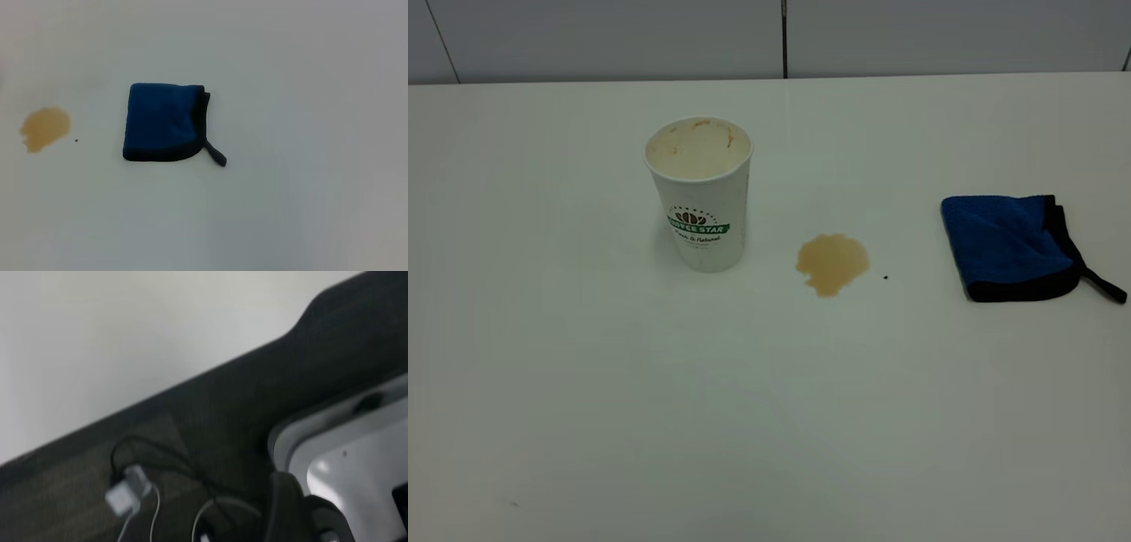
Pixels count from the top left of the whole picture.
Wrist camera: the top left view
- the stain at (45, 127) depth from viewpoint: 60.9 centimeters
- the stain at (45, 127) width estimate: 6.8 centimeters
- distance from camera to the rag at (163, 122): 59.6 centimeters
